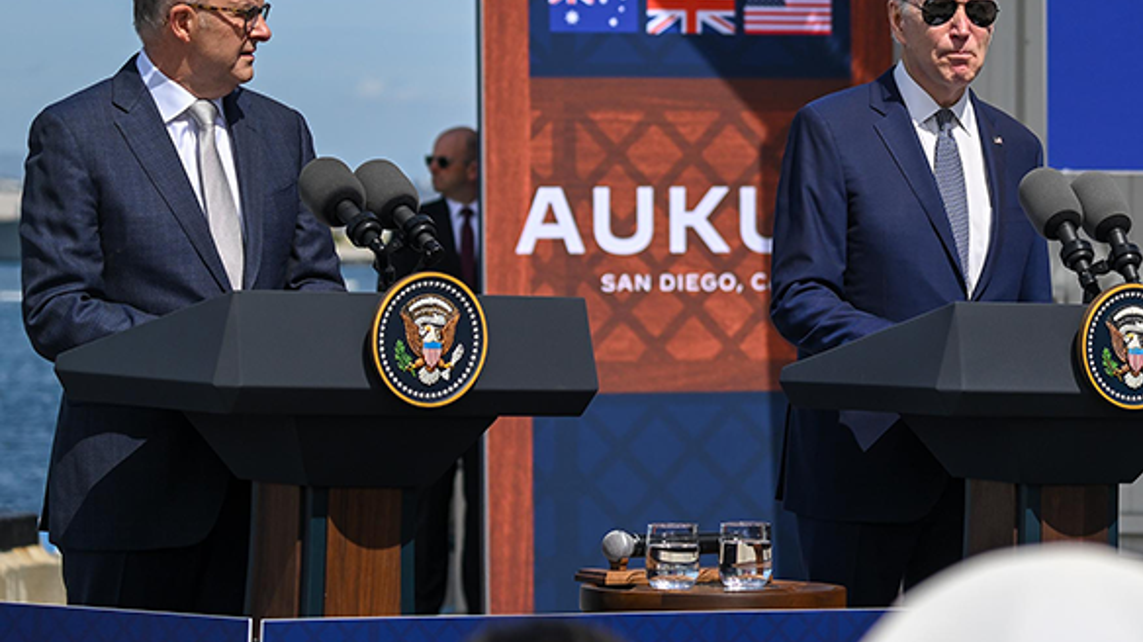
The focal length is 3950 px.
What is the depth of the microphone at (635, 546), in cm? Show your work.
Edge pixels: (601, 548), (719, 548)
Physical span across the view ≈ 16.7 cm
Span in pixels = 719 - 601 = 118 px
Depth = focal length × physical span / span in pixels = 3950 × 16.7 / 118 = 559.0 cm
